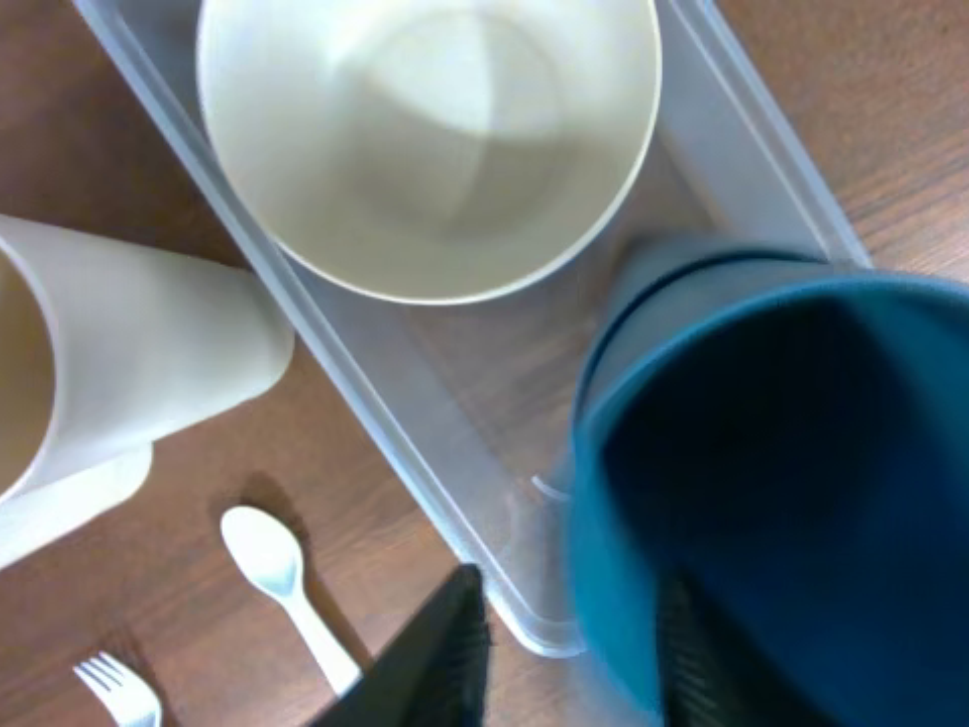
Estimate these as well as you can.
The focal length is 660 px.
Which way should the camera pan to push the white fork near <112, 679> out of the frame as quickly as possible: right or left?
right

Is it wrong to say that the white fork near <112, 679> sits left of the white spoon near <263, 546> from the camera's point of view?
no

